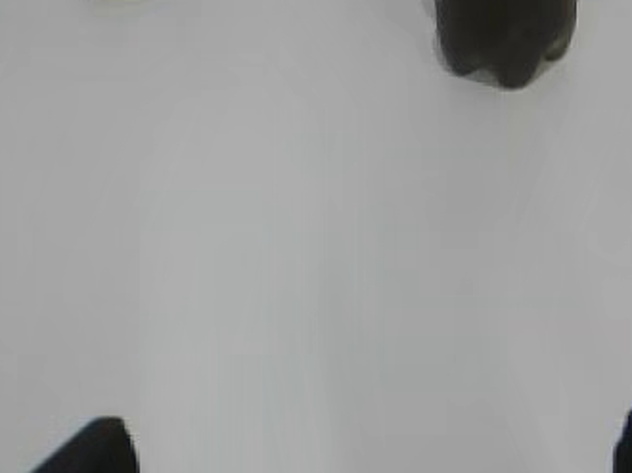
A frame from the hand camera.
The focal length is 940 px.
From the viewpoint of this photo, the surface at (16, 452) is 294 mm away.
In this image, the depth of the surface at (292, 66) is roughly 405 mm.
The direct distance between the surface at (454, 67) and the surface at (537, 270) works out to 106 mm.
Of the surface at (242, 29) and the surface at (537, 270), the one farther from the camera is the surface at (242, 29).
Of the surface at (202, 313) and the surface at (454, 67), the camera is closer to the surface at (202, 313).
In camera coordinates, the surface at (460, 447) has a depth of 276 mm.
